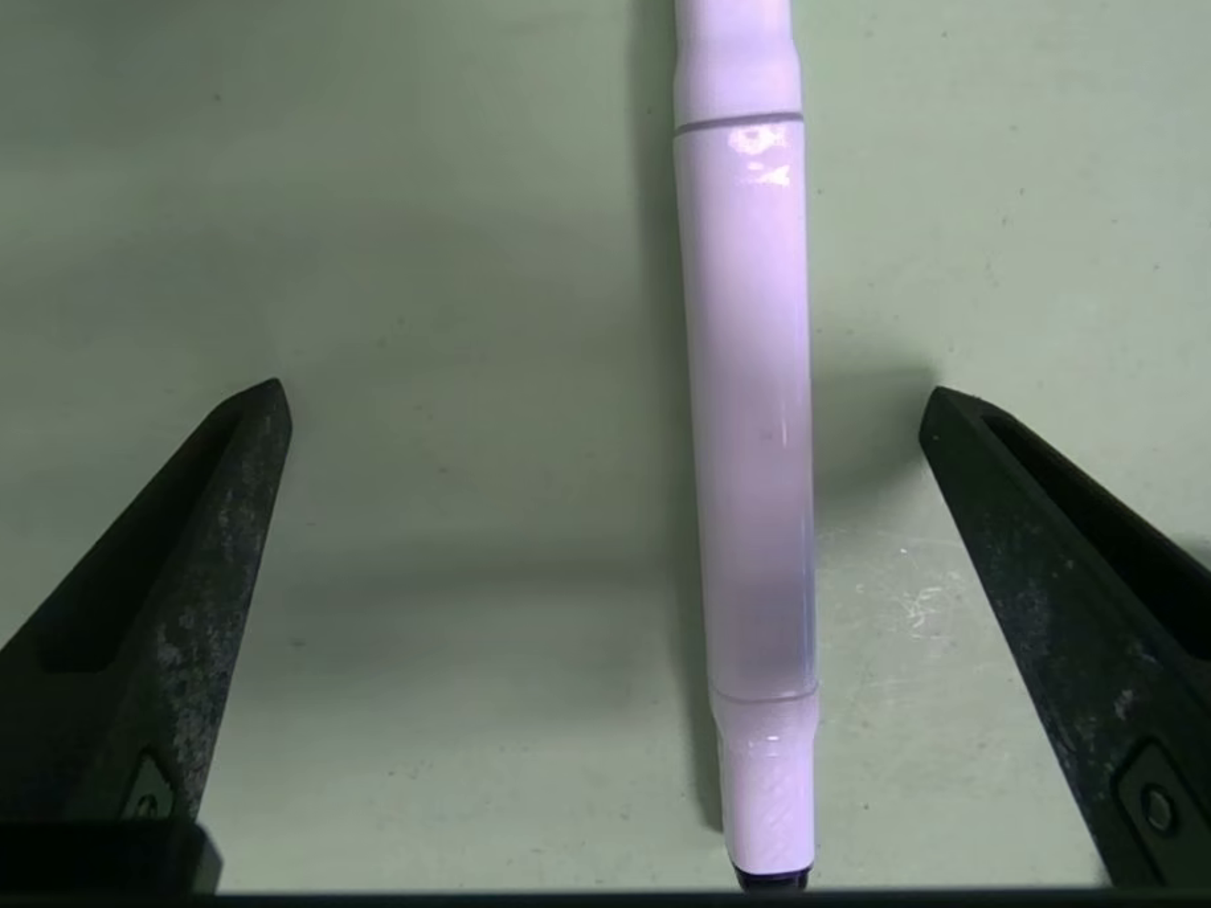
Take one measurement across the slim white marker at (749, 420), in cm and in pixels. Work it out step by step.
Physical span ≈ 1.7 cm
Opposite edges: (691, 422), (811, 418)
Span in pixels = sqrt((811 - 691)^2 + (422 - 418)^2) = 120 px
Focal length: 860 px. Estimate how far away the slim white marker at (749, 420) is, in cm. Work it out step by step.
Distance = focal length * physical span / span in pixels = 860 * 1.7 / 120 = 12.2 cm
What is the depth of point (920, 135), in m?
0.12
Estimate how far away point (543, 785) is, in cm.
14.6
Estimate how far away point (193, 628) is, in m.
0.09
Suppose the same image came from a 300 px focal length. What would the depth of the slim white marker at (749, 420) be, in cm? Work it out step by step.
Distance = focal length * physical span / span in pixels = 300 * 1.7 / 120 = 4.2 cm
